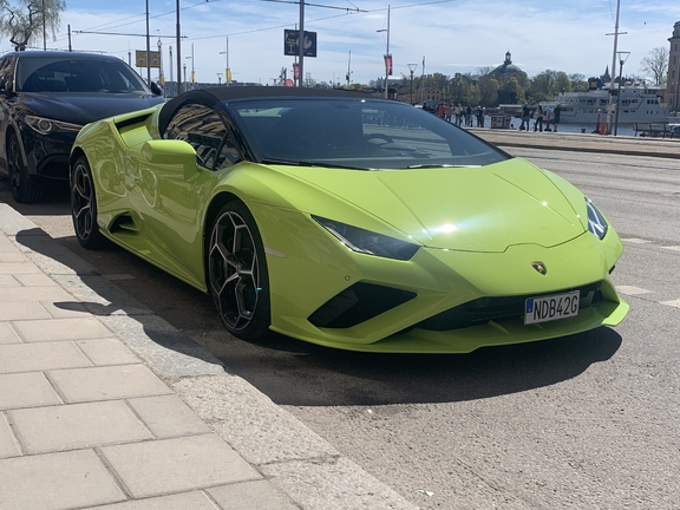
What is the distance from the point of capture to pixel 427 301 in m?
3.58

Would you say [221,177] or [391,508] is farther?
[221,177]

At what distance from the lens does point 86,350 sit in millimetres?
3828

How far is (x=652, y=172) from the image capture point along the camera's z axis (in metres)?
16.4

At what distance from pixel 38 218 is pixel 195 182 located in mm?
4158

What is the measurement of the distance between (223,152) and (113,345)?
131 centimetres

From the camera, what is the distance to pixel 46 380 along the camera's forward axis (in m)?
3.40

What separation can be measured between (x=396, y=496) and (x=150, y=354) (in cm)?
164

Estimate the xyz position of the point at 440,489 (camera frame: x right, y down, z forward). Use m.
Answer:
(0.33, 0.76, 2.70)

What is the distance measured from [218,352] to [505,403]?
145 centimetres

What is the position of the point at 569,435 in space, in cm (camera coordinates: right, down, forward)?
(87, 68, 314)

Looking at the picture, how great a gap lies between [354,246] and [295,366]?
0.67 meters

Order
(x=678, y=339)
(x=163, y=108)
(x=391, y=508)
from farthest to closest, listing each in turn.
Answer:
1. (x=163, y=108)
2. (x=678, y=339)
3. (x=391, y=508)

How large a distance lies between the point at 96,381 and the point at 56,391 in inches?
6.9

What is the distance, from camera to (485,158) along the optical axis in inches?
196

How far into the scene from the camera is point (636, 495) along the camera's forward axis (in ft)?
8.72

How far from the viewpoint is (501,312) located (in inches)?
146

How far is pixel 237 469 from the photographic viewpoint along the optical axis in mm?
2642

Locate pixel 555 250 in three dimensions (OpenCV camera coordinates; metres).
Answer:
(1.01, -0.02, 3.90)

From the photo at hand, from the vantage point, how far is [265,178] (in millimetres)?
4191

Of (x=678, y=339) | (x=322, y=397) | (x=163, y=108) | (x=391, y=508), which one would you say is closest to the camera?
(x=391, y=508)

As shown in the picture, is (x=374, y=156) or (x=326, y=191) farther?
(x=374, y=156)

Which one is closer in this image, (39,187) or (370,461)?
(370,461)
